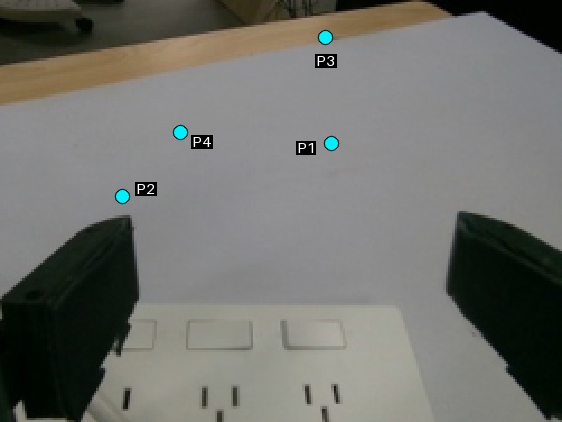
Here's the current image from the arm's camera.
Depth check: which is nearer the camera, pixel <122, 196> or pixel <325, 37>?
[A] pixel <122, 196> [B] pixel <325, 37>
[A]

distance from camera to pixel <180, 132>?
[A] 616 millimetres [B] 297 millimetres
[B]

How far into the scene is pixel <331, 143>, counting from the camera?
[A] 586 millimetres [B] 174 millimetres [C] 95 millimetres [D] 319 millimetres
[D]

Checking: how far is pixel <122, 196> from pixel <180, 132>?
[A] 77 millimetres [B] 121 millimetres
[A]

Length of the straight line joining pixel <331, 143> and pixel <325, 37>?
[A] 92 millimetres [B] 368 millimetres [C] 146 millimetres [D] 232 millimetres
[D]

